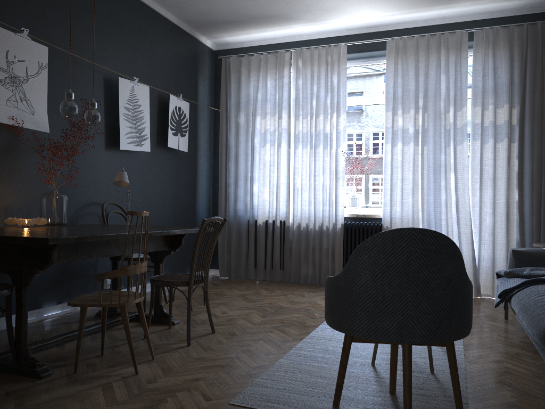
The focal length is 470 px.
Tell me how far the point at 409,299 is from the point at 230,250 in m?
4.26

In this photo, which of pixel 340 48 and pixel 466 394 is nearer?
pixel 466 394

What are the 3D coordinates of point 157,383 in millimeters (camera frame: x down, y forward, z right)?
(848, 2339, -571)

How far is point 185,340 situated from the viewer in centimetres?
310

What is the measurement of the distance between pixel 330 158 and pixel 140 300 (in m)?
3.33

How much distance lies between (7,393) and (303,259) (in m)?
3.73

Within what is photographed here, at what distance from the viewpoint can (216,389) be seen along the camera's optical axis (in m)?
2.28

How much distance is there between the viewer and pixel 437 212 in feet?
16.3

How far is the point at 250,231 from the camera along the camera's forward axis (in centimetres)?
580

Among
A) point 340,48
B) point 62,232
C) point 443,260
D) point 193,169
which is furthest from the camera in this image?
point 193,169

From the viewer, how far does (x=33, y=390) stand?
7.28 ft

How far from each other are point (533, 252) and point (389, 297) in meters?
2.44

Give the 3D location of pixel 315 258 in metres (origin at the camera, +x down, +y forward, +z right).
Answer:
(0.53, 5.47, 0.50)

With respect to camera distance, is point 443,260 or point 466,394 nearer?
point 443,260

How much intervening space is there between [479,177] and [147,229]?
3.67 meters

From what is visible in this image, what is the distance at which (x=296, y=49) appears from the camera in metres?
5.57

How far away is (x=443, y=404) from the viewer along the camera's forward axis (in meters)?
2.13

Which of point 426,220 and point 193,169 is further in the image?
point 193,169

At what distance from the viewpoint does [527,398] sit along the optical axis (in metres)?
2.22

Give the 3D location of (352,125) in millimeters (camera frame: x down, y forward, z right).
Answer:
(-1051, 5763, 972)

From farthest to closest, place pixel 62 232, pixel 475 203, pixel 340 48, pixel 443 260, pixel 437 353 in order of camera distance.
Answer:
pixel 340 48
pixel 475 203
pixel 437 353
pixel 62 232
pixel 443 260

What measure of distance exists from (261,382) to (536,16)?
4.72 metres

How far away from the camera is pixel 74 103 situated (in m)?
2.97
